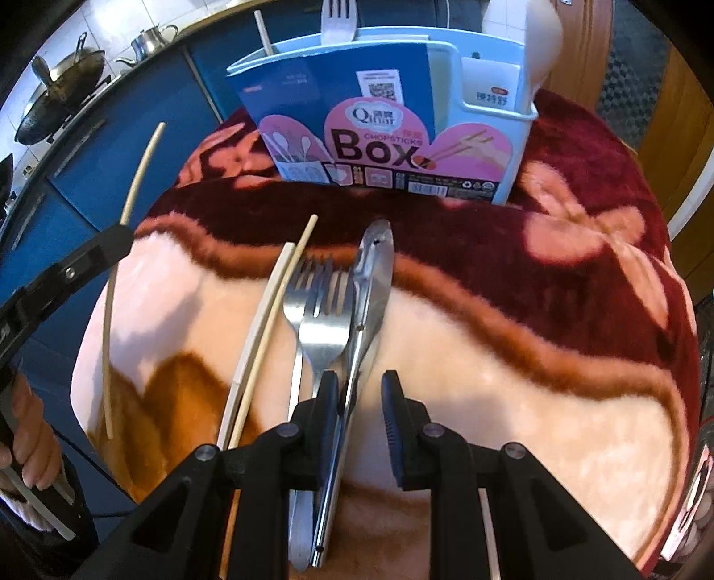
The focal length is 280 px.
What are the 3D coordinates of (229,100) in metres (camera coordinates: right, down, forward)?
(-0.290, -0.474, 0.432)

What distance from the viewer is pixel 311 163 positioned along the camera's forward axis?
0.575 ft

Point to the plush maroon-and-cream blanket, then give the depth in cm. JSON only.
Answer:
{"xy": [513, 339], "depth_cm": 12.4}

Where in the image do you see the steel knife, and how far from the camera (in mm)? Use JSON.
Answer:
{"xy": [372, 285], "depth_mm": 144}

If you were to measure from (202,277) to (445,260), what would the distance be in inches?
6.49

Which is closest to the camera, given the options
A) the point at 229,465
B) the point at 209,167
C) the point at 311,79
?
the point at 229,465

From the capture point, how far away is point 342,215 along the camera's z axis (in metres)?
0.18

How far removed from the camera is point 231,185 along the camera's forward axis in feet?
0.71

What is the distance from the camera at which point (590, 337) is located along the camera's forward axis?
0.371ft

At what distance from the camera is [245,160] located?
25.3 cm

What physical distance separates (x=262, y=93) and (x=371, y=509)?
0.23 metres

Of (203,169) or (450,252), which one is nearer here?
(450,252)

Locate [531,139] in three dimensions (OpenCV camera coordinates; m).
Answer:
(0.171, -0.167, 0.189)

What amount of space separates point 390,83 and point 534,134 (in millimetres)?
203

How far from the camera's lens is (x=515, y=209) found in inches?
6.15

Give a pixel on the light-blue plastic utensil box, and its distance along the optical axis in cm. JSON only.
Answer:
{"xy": [383, 107], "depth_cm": 11.3}

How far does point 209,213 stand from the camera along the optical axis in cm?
20.7

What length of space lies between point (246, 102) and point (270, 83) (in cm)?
2.9

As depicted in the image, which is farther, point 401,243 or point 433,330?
point 401,243

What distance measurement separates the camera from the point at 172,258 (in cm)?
19.4
